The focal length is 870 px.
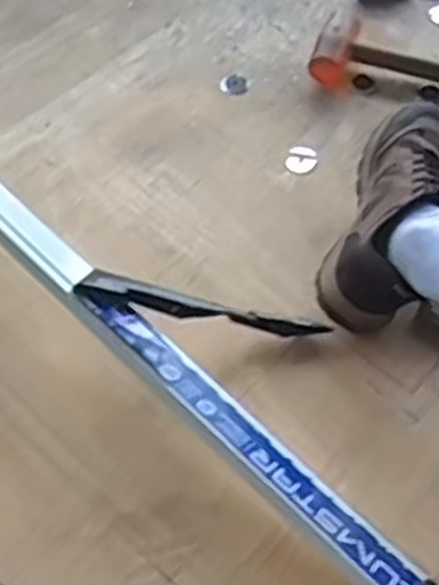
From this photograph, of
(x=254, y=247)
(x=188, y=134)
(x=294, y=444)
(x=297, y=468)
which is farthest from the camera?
(x=188, y=134)

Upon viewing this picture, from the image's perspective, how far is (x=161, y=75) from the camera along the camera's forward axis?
1055 millimetres

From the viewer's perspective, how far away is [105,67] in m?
1.056

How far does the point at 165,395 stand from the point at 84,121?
1.364 feet

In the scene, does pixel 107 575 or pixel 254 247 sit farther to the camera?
pixel 254 247

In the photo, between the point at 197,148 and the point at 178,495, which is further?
the point at 197,148

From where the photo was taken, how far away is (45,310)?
33.20 inches

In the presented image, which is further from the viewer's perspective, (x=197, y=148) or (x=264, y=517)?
(x=197, y=148)

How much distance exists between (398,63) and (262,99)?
0.169 meters

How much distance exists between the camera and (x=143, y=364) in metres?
0.741

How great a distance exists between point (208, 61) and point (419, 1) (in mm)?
293

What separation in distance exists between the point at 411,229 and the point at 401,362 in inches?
5.43

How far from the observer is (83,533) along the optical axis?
0.739 meters

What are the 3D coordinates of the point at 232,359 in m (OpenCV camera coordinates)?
(0.012, 0.060, 0.807)

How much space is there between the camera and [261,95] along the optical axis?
1.019m

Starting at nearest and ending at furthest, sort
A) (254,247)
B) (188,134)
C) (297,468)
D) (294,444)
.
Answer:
(297,468)
(294,444)
(254,247)
(188,134)

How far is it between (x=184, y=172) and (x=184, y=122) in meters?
0.077

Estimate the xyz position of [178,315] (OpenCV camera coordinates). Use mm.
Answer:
(-35, 19, 793)

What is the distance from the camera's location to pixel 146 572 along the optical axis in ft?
2.345

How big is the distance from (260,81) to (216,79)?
0.054m

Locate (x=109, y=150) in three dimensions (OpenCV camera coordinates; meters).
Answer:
(-0.124, -0.161, 0.985)

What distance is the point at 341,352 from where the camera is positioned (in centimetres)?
81.4

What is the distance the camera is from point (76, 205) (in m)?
0.932
